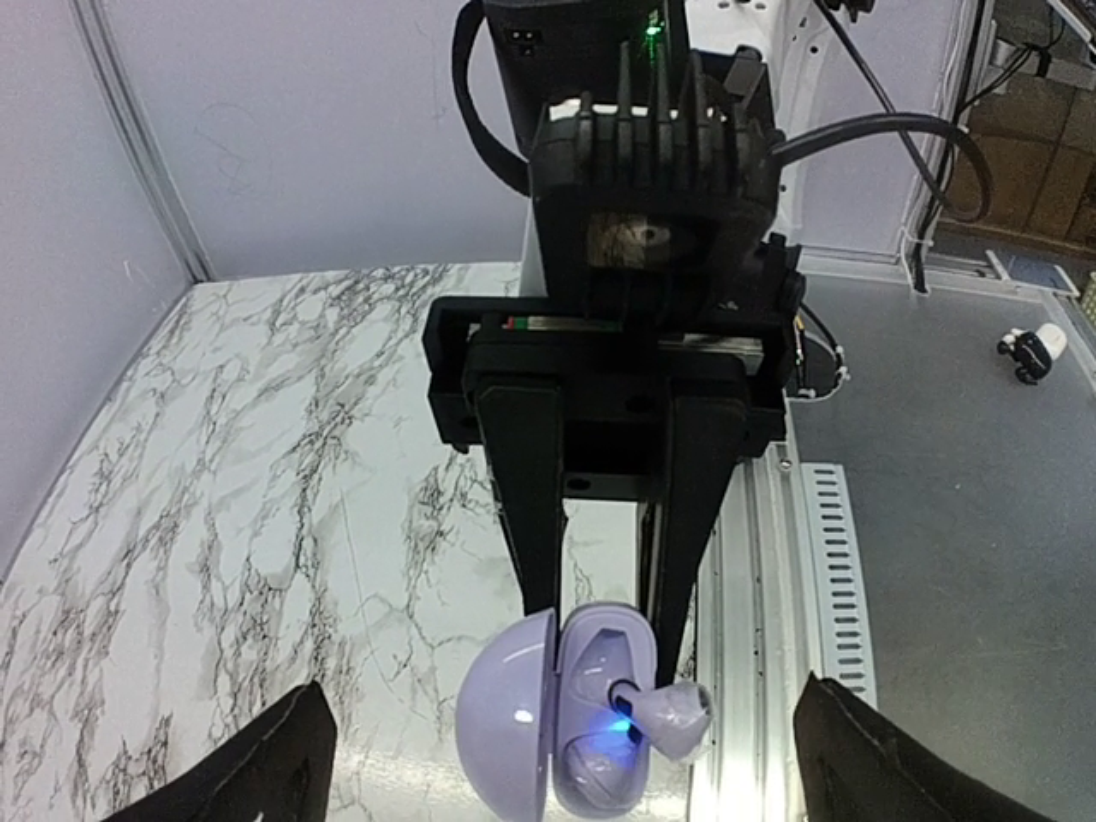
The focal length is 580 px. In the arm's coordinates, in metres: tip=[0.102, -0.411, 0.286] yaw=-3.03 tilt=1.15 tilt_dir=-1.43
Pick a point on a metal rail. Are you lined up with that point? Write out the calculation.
Metal rail: at (807, 565)
Where the gripper would land, going straight down: (568, 735)
Error right in the image ≈ 0.163 m
Error up in the image ≈ 0.158 m
Image right, in the arm's axes = (cos(yaw), sin(yaw)) = (cos(-3.03), sin(-3.03)) = (-0.994, -0.111)
Image up, in the arm's axes = (-sin(yaw), cos(yaw)) = (0.111, -0.994)
Move = error right × image right + error up × image up = 0.163 × (-0.994, -0.111) + 0.158 × (0.111, -0.994) = (-0.144, -0.175) m
Goal = tip + move = (0.102, -0.411) + (-0.144, -0.175) = (-0.042, -0.586) m
Length of the move = √((-0.144)² + (-0.175)²) = 0.227 m
Lined up (within 0.02 m)? 0.227 ≥ 0.02, so no
